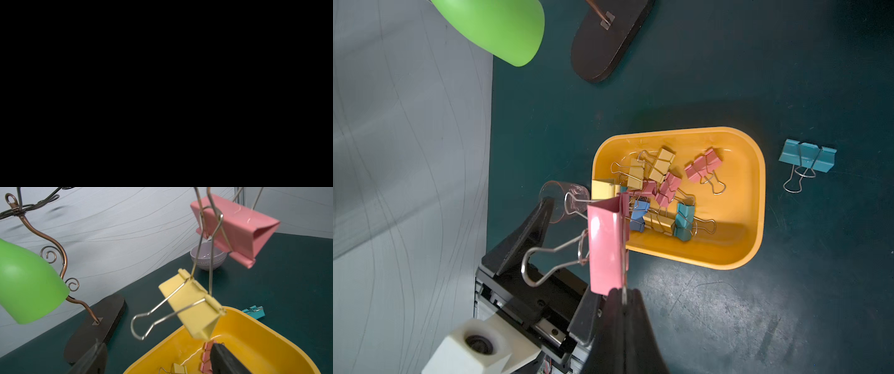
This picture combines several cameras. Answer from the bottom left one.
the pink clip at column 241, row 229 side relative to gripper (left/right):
right
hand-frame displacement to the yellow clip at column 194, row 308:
right 24 mm; up 24 mm; forward 12 mm
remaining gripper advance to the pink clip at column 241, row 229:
6 mm
